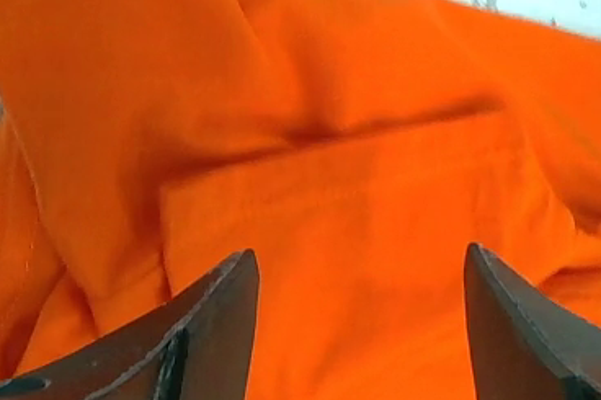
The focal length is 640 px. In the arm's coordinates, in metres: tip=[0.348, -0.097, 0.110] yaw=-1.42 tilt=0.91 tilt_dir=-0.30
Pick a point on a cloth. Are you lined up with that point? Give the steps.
Cloth: at (213, 102)
Going straight down, the gripper lands at: (240, 221)
Offset right in the picture ≈ -0.008 m
Offset up in the picture ≈ 0.041 m
Picture right, in the arm's axes = (cos(yaw), sin(yaw)) = (cos(-1.42), sin(-1.42)) = (0.150, -0.989)
Picture up, in the arm's axes = (-sin(yaw), cos(yaw)) = (0.989, 0.150)
Move = offset right × picture right + offset up × picture up = -0.008 × (0.150, -0.989) + 0.041 × (0.989, 0.150) = (0.039, 0.014) m
Goal = tip + move = (0.348, -0.097) + (0.039, 0.014) = (0.387, -0.083) m
Distance to move = √(0.039² + 0.014²) = 0.041 m
Lined up (within 0.02 m)? 0.041 ≥ 0.02, so no
